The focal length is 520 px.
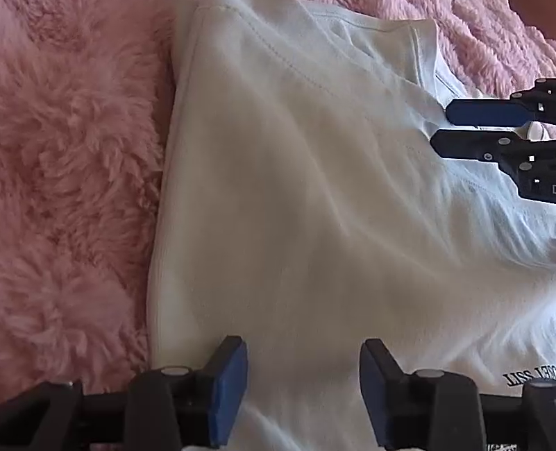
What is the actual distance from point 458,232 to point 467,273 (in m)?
0.024

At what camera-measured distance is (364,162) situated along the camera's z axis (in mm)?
222

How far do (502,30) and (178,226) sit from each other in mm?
686

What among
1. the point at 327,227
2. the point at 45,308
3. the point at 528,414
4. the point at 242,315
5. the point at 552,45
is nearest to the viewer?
the point at 528,414

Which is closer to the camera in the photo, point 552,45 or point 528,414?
point 528,414

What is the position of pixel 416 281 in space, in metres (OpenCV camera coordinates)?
(0.055, 0.022, 0.200)

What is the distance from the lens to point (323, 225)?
185 mm

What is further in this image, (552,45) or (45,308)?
(552,45)

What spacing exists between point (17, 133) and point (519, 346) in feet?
0.766

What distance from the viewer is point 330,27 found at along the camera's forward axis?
0.282m

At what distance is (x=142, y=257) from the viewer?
0.517ft

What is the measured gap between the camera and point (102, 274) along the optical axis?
147mm

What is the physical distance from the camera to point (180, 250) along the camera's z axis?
159mm

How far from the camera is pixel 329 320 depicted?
0.172 meters

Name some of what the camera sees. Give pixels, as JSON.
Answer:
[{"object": "white T-shirt", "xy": [314, 203]}]

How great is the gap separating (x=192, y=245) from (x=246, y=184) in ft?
0.104

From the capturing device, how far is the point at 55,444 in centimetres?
7.1

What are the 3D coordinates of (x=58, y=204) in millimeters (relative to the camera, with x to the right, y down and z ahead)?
(-67, -6, 149)
